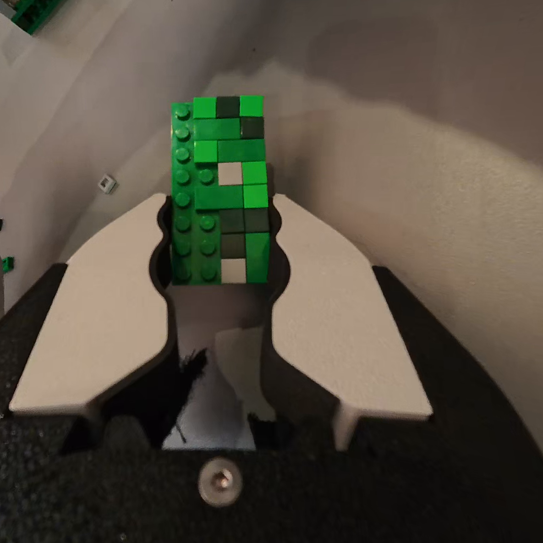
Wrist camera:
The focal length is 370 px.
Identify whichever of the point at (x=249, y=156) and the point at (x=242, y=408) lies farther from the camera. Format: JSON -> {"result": "point at (x=242, y=408)"}
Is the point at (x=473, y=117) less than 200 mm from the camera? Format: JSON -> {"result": true}
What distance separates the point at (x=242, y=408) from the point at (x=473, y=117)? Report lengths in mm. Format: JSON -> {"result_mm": 130}
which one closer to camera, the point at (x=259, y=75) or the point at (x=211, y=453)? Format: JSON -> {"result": "point at (x=211, y=453)"}
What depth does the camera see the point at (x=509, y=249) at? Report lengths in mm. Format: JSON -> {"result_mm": 124}
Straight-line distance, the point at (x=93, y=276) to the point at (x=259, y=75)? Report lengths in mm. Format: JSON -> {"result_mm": 125}
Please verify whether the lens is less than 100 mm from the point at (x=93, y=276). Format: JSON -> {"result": true}
